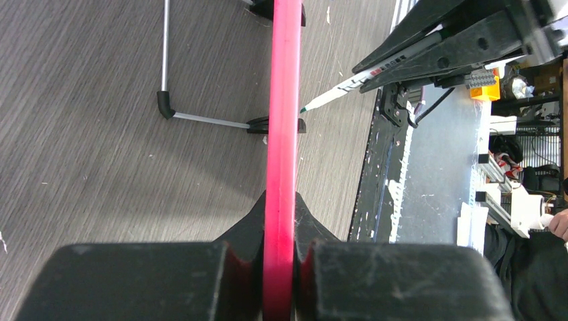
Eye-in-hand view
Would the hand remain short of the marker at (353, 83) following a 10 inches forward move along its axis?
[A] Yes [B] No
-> B
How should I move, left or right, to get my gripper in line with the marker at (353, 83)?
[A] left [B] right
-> B
